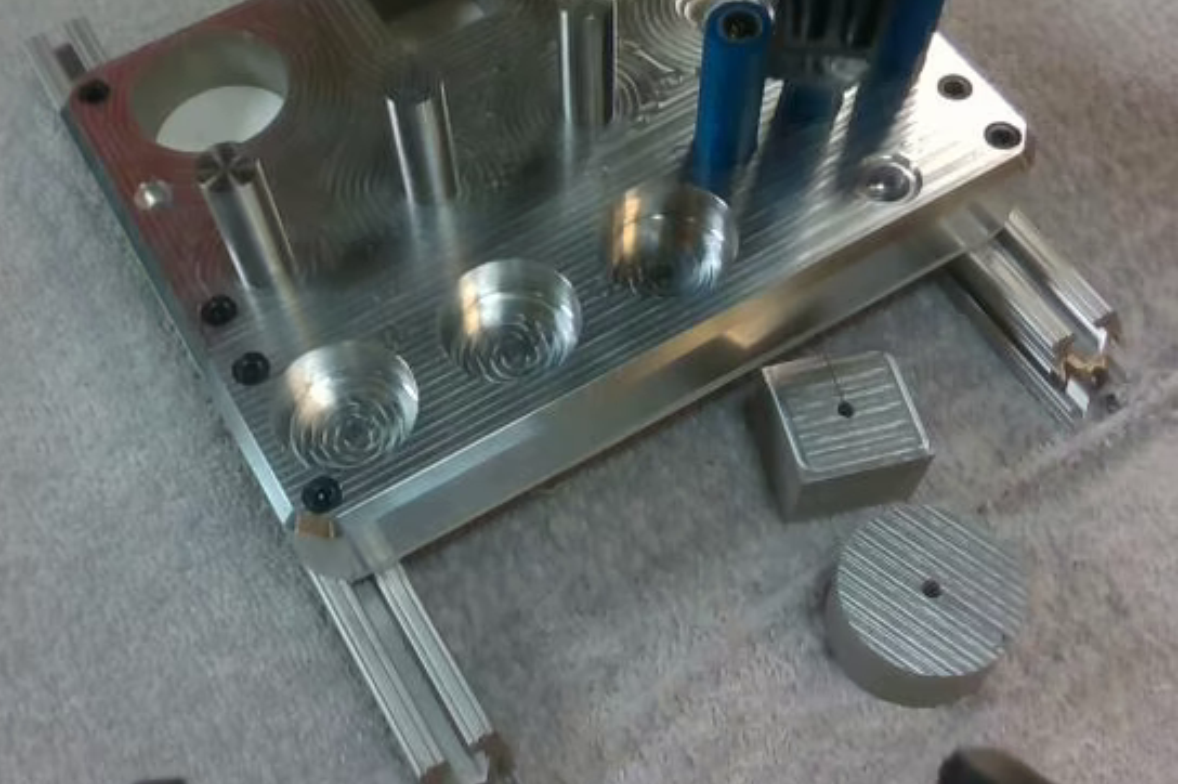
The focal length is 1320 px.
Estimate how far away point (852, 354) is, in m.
0.404
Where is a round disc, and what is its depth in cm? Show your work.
Location: (923, 603)
Edges: (875, 693), (963, 522)
Size in pixels = sqrt((963 - 875)^2 + (693 - 522)^2) = 192 px
Actual size ≈ 5.1 cm
Distance from the camera = focal length * actual size / size in pixels = 1320 * 5.1 / 192 = 35.1 cm
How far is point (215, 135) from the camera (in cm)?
40.0
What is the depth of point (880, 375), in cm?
36.7
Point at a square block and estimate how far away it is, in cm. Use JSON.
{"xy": [843, 432], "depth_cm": 36.1}
